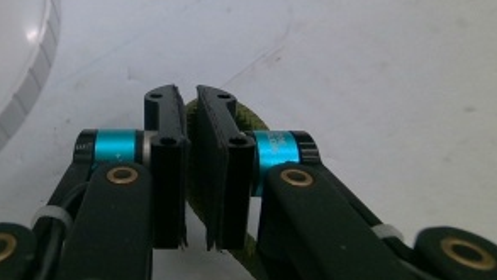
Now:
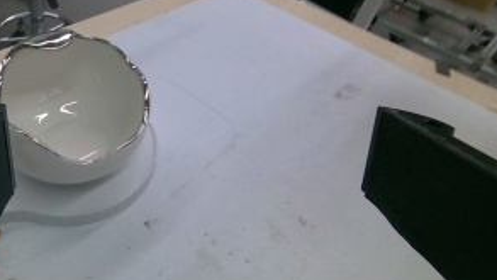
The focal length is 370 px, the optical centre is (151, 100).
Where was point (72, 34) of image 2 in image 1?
out of view
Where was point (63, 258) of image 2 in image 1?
out of view
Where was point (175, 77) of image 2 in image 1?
out of view
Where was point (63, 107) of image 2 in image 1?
out of view
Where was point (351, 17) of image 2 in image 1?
out of view
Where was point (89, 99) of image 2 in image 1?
out of view
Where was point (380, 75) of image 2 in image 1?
out of view
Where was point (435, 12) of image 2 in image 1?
out of view
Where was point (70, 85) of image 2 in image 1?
out of view
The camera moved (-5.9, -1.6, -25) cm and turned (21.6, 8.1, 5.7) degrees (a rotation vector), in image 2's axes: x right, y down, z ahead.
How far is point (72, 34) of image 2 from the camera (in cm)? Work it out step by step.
In image 1: out of view, so can't triangulate
Depth ≈ 32.6 cm
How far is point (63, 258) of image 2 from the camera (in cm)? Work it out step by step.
In image 1: out of view, so can't triangulate
Depth ≈ 28.8 cm
